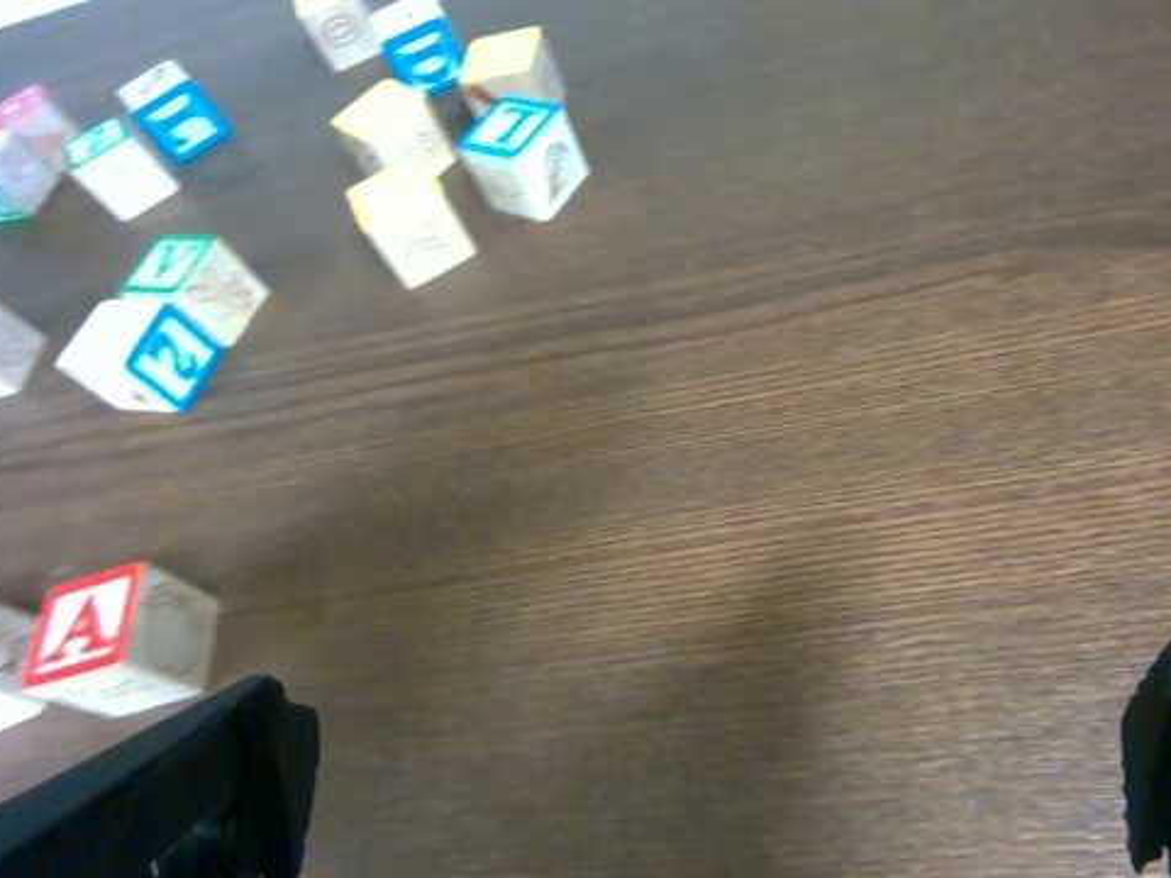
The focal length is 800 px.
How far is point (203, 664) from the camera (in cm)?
23.0
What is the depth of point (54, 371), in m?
0.325
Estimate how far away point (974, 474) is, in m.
0.207
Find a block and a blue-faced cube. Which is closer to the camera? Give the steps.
Block: at (118, 659), depth ≈ 20.2 cm
Blue-faced cube: at (167, 101), depth ≈ 37.3 cm
Comparison: 20.2 < 37.3
Answer: block
